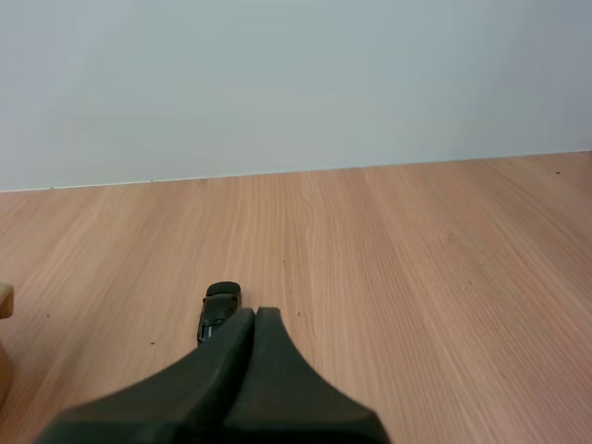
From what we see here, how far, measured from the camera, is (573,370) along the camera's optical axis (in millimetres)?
233

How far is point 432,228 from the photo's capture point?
369 mm

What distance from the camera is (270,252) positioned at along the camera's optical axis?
35.1 centimetres

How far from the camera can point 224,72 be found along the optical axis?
1.351ft

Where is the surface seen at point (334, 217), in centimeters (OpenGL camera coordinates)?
(4.0, 0.9, -39.5)

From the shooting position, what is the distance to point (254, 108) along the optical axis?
1.437 feet

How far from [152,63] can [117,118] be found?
8.4 centimetres

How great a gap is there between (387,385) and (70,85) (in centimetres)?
45.4

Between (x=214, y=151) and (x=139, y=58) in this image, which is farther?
(x=214, y=151)

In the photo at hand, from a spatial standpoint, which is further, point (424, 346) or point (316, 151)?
point (316, 151)

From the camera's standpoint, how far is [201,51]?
397 millimetres

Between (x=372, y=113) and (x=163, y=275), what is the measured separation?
311 millimetres

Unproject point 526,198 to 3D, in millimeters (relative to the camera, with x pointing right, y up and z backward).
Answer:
(260, 31, -405)

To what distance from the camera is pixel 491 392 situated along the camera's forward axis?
0.224 meters

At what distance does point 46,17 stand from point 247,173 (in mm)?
269

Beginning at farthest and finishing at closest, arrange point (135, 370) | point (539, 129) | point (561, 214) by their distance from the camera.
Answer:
point (539, 129) → point (561, 214) → point (135, 370)

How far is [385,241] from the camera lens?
355mm

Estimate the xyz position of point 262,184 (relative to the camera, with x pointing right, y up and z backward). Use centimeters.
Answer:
(-4.7, 5.3, -46.7)

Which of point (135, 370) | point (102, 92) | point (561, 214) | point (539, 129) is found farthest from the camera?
point (539, 129)

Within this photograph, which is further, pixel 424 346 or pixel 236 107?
pixel 236 107

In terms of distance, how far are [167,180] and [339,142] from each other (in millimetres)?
237

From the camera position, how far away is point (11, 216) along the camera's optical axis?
17.12 inches

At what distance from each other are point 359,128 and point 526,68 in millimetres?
210
